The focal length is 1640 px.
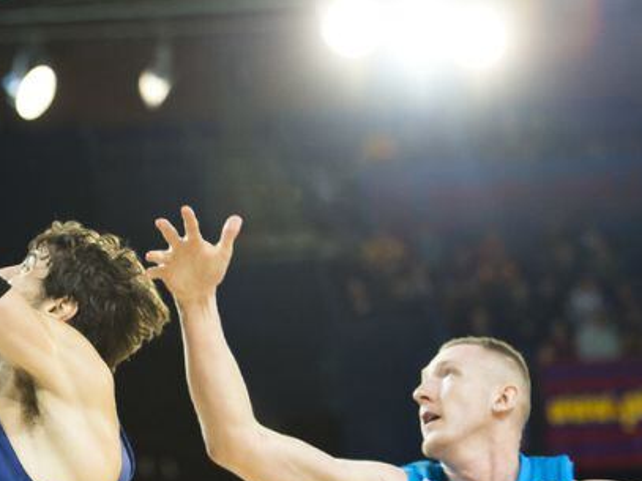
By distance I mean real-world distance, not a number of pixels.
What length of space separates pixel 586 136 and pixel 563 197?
86cm

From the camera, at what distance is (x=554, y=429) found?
14.5 metres

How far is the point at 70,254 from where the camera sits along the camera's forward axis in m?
3.68

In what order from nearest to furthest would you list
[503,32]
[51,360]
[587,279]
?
[51,360]
[503,32]
[587,279]

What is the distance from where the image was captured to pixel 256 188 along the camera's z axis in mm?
17160

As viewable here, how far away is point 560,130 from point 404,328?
340 cm

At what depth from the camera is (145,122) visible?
17.9 meters

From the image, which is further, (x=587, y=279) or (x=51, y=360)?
(x=587, y=279)

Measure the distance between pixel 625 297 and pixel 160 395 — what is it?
16.2ft

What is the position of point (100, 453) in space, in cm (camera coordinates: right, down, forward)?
(-46, 44, 337)

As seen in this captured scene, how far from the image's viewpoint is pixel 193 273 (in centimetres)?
370

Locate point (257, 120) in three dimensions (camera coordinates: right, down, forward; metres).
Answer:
(-0.68, -1.30, 17.79)

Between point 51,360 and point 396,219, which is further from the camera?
point 396,219

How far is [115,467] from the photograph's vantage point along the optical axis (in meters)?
3.41

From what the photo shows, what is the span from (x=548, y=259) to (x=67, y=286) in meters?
13.0

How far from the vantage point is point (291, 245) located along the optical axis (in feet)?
55.8

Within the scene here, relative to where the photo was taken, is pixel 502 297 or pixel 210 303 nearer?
pixel 210 303

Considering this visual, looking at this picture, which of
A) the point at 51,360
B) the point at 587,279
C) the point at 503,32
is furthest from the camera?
the point at 587,279

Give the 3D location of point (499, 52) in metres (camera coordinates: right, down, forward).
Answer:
(1.43, -1.51, 13.36)

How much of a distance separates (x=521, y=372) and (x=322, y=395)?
12285mm

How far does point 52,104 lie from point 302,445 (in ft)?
46.6

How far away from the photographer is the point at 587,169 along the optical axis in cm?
1692

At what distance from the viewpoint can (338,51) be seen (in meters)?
13.3
